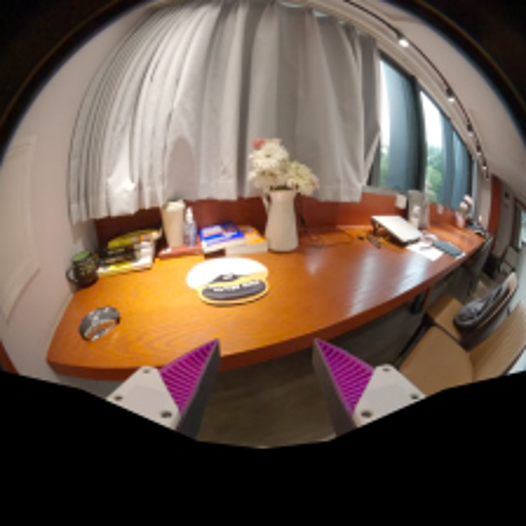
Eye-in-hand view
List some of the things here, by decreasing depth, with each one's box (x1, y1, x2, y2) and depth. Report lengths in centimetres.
1. laptop: [371, 216, 423, 244]; 93.0 cm
2. book: [225, 225, 268, 256]; 71.7 cm
3. white flower vase: [263, 190, 298, 251]; 71.4 cm
4. book: [200, 221, 244, 254]; 71.3 cm
5. book: [157, 235, 202, 261]; 68.4 cm
6. clear plastic bottle: [183, 207, 197, 247]; 67.4 cm
7. white flower: [286, 162, 319, 195]; 59.7 cm
8. book: [96, 242, 155, 265]; 59.7 cm
9. book: [96, 254, 153, 277]; 59.5 cm
10. white flower: [249, 141, 289, 171]; 56.7 cm

